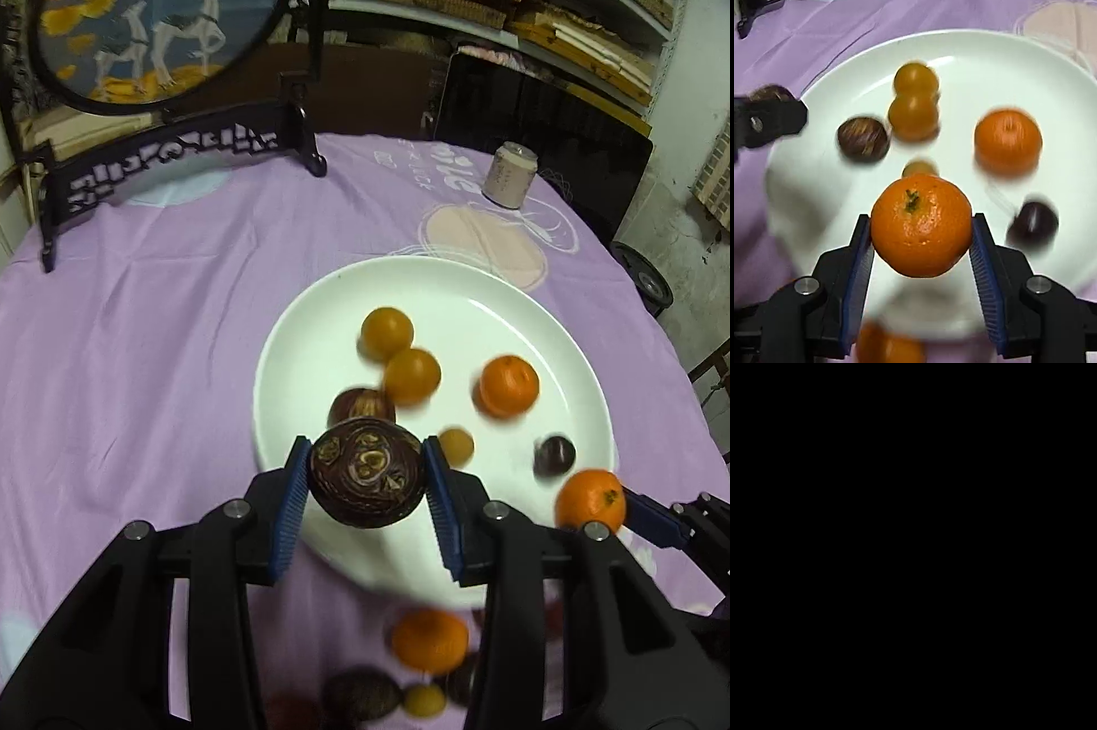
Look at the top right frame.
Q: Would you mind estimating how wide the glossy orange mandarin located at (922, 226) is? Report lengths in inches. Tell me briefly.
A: Maybe 1.4 in.
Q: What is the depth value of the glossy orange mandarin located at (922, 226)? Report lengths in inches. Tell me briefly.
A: 4.1 in, roughly.
